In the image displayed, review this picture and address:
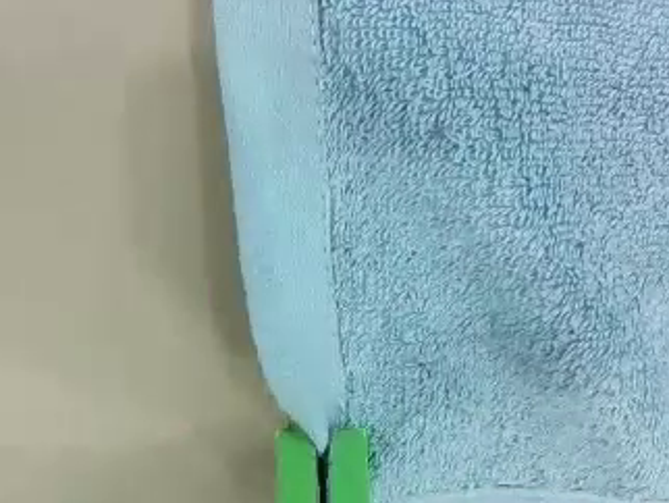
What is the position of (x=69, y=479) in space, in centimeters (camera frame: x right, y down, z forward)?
(-5.9, 5.1, 15.6)

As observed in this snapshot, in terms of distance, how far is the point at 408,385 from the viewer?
149mm

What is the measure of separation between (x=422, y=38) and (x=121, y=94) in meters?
0.06

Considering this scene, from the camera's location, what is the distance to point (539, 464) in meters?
0.16

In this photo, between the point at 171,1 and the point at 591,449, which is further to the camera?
the point at 591,449

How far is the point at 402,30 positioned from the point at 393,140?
0.02 meters

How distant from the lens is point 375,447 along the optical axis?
15.1 cm

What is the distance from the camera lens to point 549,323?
15.1cm

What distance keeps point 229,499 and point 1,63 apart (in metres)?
0.10

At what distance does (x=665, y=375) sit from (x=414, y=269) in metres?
0.07

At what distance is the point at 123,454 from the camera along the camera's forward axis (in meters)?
0.15

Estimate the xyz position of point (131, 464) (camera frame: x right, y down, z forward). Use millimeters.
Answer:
(-44, 46, 156)

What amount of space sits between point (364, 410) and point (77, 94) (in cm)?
8.2

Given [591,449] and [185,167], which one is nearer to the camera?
[185,167]

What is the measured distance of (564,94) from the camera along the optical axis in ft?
0.45

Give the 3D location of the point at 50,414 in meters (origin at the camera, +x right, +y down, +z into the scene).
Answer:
(-0.060, 0.034, 0.150)

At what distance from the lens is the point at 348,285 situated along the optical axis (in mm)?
140

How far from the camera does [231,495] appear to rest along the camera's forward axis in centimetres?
16.0

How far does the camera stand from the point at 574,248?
0.15 metres
